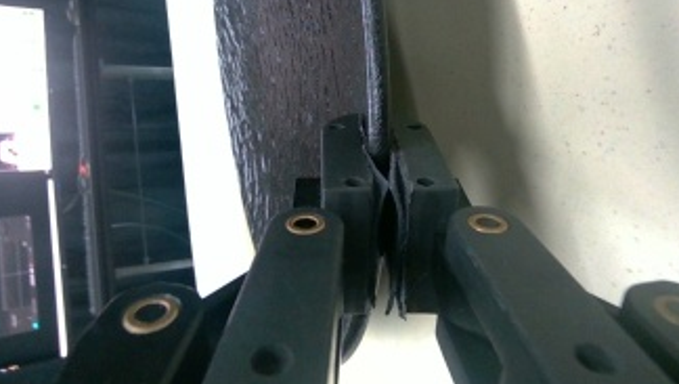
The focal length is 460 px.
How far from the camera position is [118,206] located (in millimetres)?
1692

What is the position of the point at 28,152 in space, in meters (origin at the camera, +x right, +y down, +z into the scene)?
(-1.037, -0.133, 1.505)

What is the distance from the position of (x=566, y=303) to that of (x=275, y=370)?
0.128ft

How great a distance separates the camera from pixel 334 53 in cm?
16.8

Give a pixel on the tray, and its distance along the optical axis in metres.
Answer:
(294, 45), 0.193 metres

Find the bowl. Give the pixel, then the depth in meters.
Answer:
(374,47), 0.099 meters

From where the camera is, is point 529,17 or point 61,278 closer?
point 529,17

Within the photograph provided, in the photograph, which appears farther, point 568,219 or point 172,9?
point 172,9

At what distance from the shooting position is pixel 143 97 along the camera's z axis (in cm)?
182.5

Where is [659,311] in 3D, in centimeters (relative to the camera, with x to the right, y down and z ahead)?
(4.3, 1.6, 6.2)

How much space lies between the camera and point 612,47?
4.10 inches

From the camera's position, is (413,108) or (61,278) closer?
(413,108)

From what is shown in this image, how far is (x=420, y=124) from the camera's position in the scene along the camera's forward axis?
0.409 feet

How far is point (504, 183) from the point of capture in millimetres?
138

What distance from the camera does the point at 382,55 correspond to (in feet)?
0.328

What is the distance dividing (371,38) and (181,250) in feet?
5.723

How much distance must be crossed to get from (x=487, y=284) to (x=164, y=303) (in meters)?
0.046

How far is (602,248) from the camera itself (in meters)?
0.112

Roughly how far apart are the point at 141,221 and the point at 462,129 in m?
1.740
